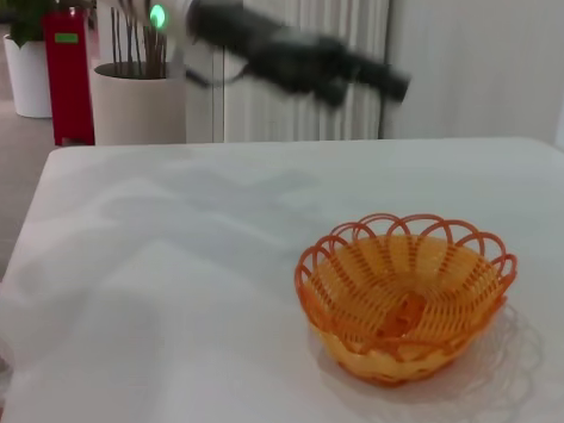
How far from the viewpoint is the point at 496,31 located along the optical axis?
3.777 ft

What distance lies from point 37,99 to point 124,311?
10.336 ft

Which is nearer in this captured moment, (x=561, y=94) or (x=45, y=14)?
(x=561, y=94)

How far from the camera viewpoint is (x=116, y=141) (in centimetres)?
259.8

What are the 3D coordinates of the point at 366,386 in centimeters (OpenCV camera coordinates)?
(4.9, 10.2, 41.7)

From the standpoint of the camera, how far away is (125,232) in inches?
24.48

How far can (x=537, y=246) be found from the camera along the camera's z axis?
61.7 cm

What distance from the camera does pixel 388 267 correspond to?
1.712ft

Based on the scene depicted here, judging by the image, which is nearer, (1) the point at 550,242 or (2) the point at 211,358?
(2) the point at 211,358

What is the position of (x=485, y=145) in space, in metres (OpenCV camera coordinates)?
(0.256, -0.082, 0.908)

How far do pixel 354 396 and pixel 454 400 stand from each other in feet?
0.184

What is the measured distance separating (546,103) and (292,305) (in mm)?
647

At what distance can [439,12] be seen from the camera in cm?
138.8

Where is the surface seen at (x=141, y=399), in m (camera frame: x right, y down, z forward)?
(-0.078, 0.105, 0.402)

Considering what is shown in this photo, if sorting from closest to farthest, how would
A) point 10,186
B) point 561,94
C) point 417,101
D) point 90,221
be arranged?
point 90,221 → point 561,94 → point 417,101 → point 10,186

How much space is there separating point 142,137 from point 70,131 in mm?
813

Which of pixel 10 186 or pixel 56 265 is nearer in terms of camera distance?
pixel 56 265

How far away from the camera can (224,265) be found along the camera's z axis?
56.8 centimetres

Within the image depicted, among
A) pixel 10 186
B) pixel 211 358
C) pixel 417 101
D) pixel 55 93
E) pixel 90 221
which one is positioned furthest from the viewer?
pixel 55 93

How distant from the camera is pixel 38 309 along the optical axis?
49.5 centimetres

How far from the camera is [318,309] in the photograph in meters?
0.432

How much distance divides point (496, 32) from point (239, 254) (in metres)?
0.750

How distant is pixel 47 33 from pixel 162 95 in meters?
0.889
